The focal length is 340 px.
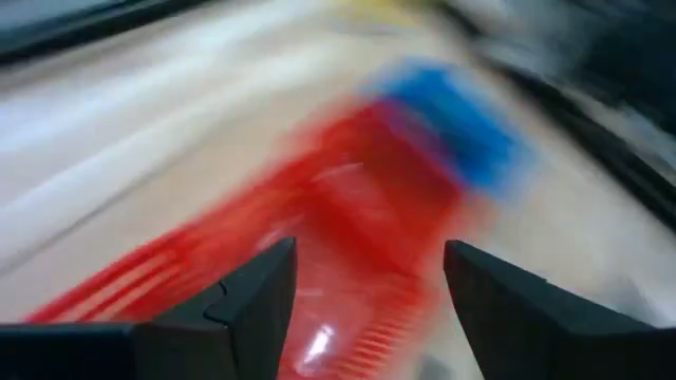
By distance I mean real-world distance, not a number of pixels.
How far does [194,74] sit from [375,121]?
0.611 ft

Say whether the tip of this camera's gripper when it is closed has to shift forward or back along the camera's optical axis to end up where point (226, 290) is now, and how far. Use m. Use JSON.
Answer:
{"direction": "back", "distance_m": 0.039}

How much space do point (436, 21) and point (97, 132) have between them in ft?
1.588

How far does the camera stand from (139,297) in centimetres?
23.4

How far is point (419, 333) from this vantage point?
11.92 inches

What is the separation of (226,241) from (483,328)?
0.228 meters

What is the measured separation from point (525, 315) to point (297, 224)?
0.803ft

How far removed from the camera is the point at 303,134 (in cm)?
35.2

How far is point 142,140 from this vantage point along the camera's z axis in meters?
0.291

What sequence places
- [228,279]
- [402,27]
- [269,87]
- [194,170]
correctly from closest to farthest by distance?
[228,279] < [194,170] < [269,87] < [402,27]

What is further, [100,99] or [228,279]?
[100,99]

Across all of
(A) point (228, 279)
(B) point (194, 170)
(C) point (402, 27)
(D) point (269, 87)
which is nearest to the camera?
(A) point (228, 279)

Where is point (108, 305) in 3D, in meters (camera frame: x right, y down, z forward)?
(-0.155, 0.074, 0.226)

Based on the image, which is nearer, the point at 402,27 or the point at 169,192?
the point at 169,192

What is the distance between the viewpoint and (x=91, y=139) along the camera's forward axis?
277mm

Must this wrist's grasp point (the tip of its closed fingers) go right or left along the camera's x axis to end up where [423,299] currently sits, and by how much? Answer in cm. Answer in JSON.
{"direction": "right", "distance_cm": 6.6}

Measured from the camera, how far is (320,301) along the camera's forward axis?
0.279 m

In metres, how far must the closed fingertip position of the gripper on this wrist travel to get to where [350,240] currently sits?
0.203

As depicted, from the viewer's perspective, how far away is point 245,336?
0.213ft

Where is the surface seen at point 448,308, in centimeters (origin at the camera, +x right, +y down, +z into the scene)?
(10.2, 10.9, 32.3)

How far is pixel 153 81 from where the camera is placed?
0.320 m

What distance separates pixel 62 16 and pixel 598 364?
0.430 m

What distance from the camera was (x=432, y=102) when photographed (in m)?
0.381

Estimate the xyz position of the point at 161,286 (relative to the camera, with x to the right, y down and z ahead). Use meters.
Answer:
(-0.128, 0.066, 0.242)

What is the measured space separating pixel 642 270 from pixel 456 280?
20.10 inches

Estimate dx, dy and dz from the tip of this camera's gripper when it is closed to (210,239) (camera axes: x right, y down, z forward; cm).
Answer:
(-11.3, 1.7, 16.1)
